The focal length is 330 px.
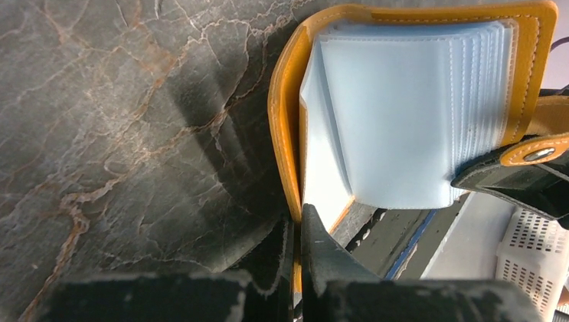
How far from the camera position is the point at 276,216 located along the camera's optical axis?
0.487 ft

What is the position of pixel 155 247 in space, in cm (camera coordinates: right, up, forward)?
(-4.2, -2.8, 11.0)

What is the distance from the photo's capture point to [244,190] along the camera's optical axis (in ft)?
0.436

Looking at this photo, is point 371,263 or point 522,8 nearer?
point 522,8

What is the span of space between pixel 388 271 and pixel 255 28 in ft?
0.685

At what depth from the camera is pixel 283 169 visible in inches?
4.33

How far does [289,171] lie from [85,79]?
0.062 m

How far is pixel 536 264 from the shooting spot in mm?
547

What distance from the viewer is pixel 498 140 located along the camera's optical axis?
0.131 meters

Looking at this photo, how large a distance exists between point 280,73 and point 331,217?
0.088 metres

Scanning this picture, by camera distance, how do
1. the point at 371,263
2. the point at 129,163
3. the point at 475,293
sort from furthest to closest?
the point at 371,263 > the point at 129,163 > the point at 475,293

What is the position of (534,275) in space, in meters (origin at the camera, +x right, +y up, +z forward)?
(0.444, -0.204, 0.555)

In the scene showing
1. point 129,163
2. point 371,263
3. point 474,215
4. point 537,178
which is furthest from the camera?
point 474,215

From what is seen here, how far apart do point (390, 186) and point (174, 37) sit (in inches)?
4.56

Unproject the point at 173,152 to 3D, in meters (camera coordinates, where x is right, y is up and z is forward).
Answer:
(-0.036, 0.003, 0.109)

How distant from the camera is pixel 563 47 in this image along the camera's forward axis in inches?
21.51

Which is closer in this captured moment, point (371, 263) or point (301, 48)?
point (301, 48)

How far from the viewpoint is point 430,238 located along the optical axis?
30.1 cm

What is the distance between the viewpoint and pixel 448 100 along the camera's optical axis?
118 mm

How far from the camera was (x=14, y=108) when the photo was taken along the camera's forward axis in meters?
0.079

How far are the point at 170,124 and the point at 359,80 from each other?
0.230 ft

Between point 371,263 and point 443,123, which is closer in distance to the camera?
point 443,123

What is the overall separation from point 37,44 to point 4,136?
0.022m
